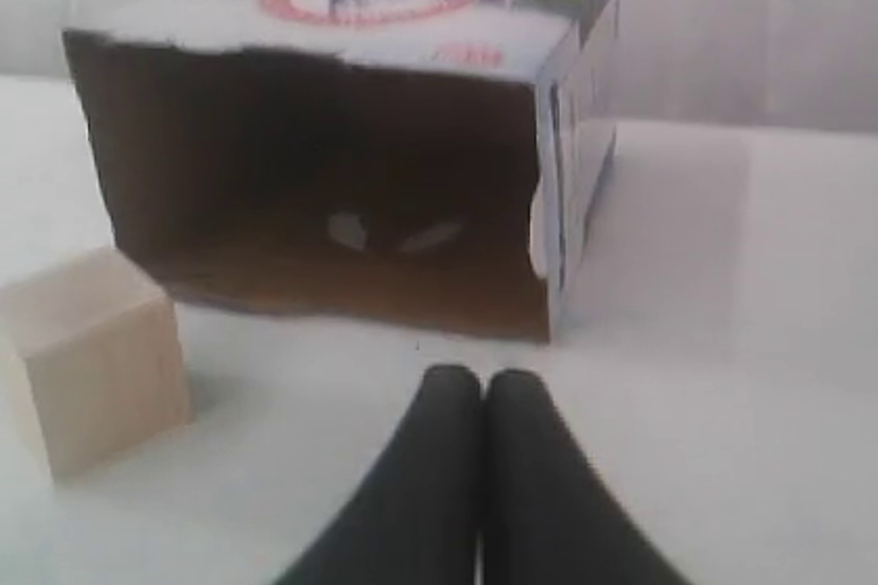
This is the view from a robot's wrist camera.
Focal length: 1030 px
> Planning a pinch grasp on the cube: how wide is it? Use inches. Reply in plain English.
The width across the cube works out to 2.8 inches.
